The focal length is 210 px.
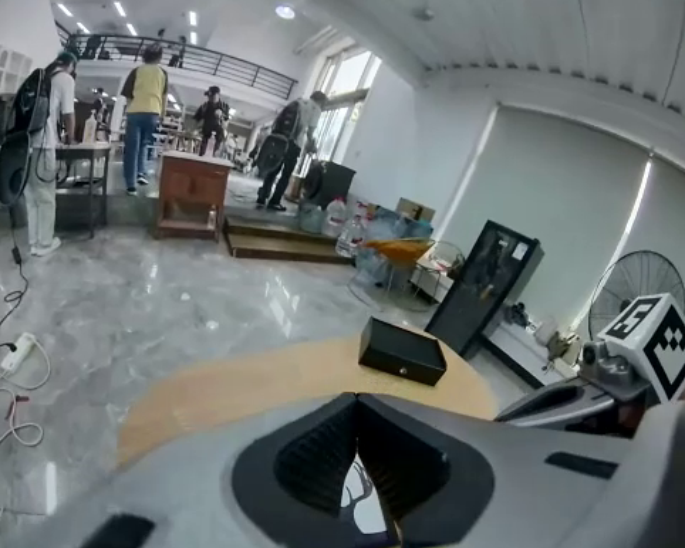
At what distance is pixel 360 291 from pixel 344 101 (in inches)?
192.84

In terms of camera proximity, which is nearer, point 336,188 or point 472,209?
point 472,209

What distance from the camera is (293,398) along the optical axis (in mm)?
404

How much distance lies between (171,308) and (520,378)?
2824 millimetres

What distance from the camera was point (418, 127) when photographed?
2589 millimetres

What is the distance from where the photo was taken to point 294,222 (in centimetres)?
276.2

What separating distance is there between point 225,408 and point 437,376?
537mm

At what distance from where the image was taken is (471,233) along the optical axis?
7.306ft

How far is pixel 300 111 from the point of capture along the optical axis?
7.309ft

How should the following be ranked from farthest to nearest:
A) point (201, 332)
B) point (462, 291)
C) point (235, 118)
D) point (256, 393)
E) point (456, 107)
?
point (235, 118)
point (456, 107)
point (462, 291)
point (201, 332)
point (256, 393)

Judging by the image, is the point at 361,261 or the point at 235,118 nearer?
the point at 361,261

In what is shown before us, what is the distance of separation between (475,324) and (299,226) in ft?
7.346

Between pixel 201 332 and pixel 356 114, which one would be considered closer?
pixel 201 332

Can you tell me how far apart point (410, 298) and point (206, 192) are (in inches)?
92.10

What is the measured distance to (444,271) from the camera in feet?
7.644

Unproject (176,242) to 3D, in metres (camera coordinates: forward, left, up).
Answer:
(1.744, 1.544, 0.316)

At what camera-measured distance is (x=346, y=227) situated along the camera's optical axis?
2573mm

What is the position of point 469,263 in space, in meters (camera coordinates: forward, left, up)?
(1.398, -0.910, 0.086)

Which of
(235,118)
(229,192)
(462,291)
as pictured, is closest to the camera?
(462,291)

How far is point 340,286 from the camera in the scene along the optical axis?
6.847ft

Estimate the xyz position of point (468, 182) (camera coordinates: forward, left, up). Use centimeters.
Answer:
(224.8, -148.7, 112.1)

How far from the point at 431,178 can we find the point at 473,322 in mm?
1924

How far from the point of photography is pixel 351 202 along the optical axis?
3261 millimetres
